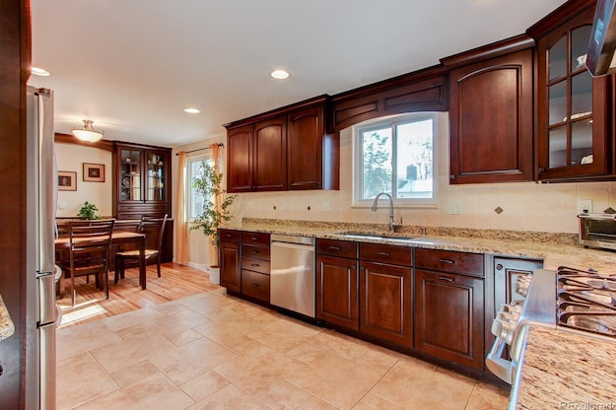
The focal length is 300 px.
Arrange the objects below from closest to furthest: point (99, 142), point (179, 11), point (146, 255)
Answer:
1. point (179, 11)
2. point (146, 255)
3. point (99, 142)

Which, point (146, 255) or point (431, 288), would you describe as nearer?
point (431, 288)

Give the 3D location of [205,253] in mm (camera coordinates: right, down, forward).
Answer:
(-1835, 873, 5371)

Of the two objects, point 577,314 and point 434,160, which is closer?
point 577,314

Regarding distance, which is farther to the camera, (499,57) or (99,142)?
(99,142)

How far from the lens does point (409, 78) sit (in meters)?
2.59

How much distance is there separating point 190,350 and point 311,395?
112 cm

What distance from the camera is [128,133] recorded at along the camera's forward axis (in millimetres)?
4851

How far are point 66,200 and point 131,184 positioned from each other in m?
1.00

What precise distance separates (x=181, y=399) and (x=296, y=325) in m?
1.27

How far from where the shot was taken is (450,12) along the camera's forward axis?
1758 mm

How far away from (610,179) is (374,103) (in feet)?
5.84

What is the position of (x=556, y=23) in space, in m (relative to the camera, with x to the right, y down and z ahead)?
(1.47, -1.08, 1.77)

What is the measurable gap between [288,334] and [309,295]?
404 millimetres

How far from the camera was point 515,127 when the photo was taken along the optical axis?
205cm

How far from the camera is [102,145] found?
5.36 meters

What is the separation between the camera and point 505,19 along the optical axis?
1.82m

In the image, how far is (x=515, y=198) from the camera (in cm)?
230

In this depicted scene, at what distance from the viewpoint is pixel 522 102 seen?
2.02 meters

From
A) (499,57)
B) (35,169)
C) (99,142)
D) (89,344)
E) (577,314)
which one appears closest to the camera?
(577,314)

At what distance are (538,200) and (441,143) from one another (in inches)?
33.7

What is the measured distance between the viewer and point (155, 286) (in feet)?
14.0

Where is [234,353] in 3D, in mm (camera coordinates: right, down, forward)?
(-583, 1169, 2368)
